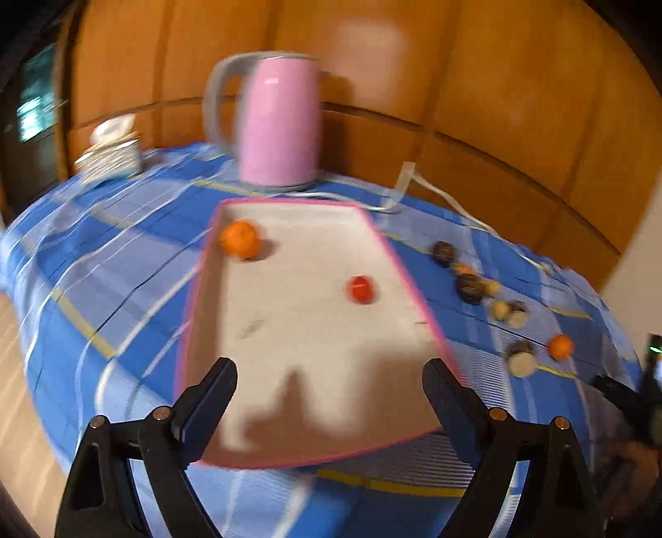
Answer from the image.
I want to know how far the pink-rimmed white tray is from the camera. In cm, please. 18.7 cm
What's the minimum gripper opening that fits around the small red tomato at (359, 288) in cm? 2.4 cm
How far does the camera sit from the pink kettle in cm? 33.0 cm
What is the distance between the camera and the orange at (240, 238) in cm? 24.0 cm
